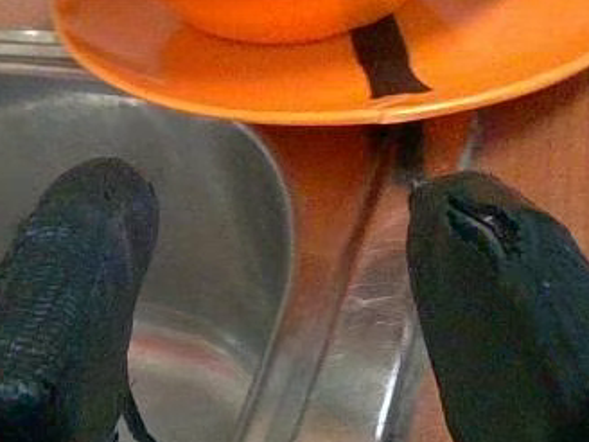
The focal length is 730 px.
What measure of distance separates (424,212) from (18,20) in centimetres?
30.3

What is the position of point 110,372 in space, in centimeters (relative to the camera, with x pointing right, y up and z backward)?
(-2.0, -1.6, -7.7)

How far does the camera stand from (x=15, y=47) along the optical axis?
30.2 centimetres

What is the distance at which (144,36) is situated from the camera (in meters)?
0.262

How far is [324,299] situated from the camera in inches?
7.24

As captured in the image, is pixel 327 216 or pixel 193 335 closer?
pixel 327 216

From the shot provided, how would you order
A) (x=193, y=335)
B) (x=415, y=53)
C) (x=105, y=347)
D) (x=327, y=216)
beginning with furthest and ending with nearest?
(x=193, y=335)
(x=415, y=53)
(x=327, y=216)
(x=105, y=347)

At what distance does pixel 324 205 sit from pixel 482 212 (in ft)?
0.402

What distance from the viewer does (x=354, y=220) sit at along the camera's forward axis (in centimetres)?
20.2

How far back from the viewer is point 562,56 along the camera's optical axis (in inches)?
8.27

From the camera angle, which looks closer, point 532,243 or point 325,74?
point 532,243

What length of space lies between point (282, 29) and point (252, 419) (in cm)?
12.5

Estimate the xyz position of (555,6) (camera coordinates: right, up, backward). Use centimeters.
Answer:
(9.0, 7.4, -25.4)

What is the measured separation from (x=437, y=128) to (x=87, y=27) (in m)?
0.134

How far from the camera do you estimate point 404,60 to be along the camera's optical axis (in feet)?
0.779

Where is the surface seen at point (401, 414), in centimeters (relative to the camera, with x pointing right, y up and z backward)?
(2.2, -4.0, -16.0)

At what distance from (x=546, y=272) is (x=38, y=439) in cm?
5.0

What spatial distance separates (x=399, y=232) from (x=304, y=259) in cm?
2.6

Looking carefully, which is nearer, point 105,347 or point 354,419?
point 105,347

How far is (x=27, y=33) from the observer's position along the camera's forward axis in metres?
0.308

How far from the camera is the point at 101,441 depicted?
0.246ft

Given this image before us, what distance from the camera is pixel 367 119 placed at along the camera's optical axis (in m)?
0.188

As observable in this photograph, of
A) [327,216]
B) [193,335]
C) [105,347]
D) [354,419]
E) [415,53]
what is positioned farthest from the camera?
[193,335]
